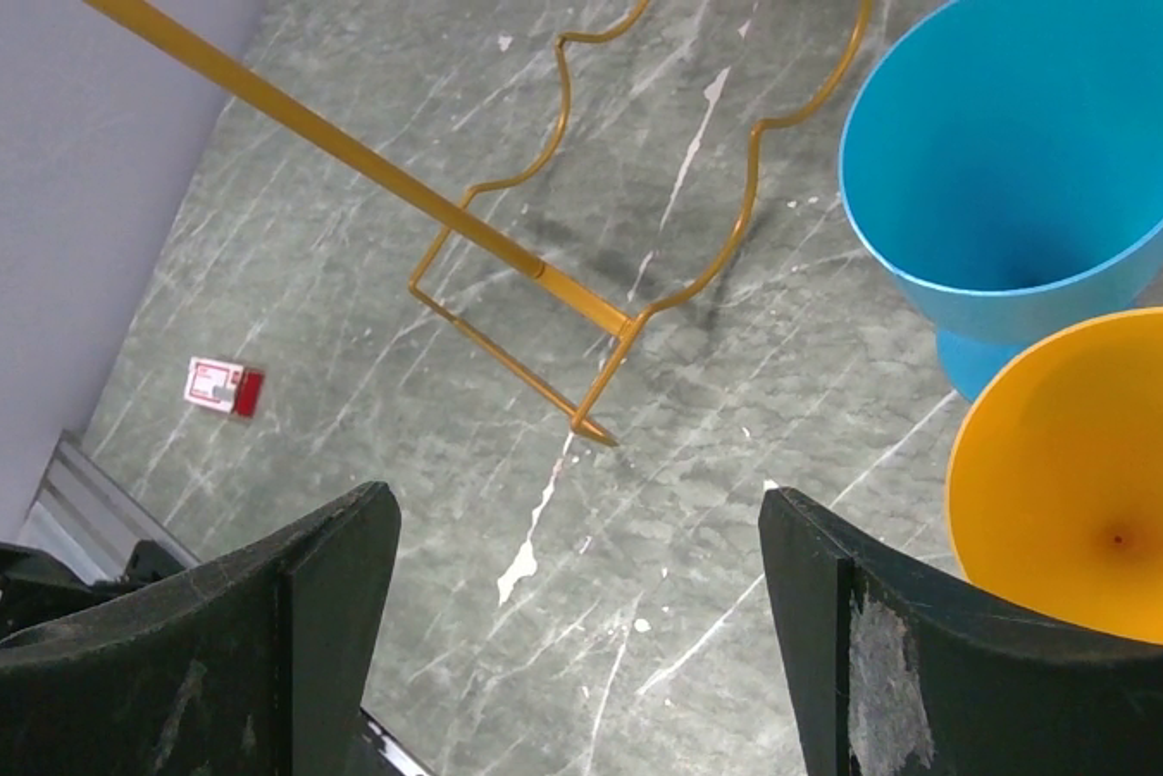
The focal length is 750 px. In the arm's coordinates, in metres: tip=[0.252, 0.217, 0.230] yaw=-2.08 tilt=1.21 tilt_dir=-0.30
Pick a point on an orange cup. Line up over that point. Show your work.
Orange cup: pixel (1138, 466)
Going straight down, the gripper lands at: (834, 571)
Gap right in the image: about 0.108 m
Gap up in the image: about 0.019 m
Image right, in the arm's axes = (cos(yaw), sin(yaw)) = (cos(-2.08), sin(-2.08)) = (-0.487, -0.873)
Image up, in the arm's axes = (-sin(yaw), cos(yaw)) = (0.873, -0.487)
Move = gap right * image right + gap up * image up = 0.108 * (-0.487, -0.873) + 0.019 * (0.873, -0.487) = (-0.036, -0.104) m
Target = tip + move = (0.252, 0.217) + (-0.036, -0.104) = (0.216, 0.113) m
Distance to move = sqrt((-0.036)^2 + (-0.104)^2) = 0.110 m
Lined up already (within 0.02 m)? 0.110 >= 0.02, so no
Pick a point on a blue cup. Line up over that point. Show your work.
Blue cup: pixel (1032, 156)
Going straight down, the gripper lands at: (834, 571)
Gap right in the image: about 0.096 m
Gap up in the image: about 0.118 m
Image right, in the arm's axes = (cos(yaw), sin(yaw)) = (cos(-2.08), sin(-2.08)) = (-0.487, -0.873)
Image up, in the arm's axes = (-sin(yaw), cos(yaw)) = (0.873, -0.487)
Move = gap right * image right + gap up * image up = 0.096 * (-0.487, -0.873) + 0.118 * (0.873, -0.487) = (0.056, -0.141) m
Target = tip + move = (0.252, 0.217) + (0.056, -0.141) = (0.308, 0.076) m
Distance to move = sqrt(0.056^2 + (-0.141)^2) = 0.152 m
Lined up already (within 0.02 m)? 0.152 >= 0.02, so no
